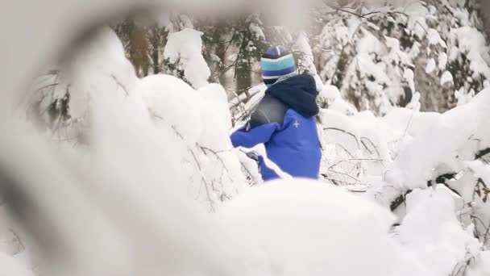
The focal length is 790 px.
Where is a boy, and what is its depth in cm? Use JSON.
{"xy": [284, 119], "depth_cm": 419.7}
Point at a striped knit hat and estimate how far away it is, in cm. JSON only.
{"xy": [276, 64], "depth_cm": 428.9}
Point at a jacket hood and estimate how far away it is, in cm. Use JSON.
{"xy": [296, 94], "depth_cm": 420.6}
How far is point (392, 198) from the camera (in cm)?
355.1
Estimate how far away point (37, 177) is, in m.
1.94
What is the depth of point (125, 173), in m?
2.00
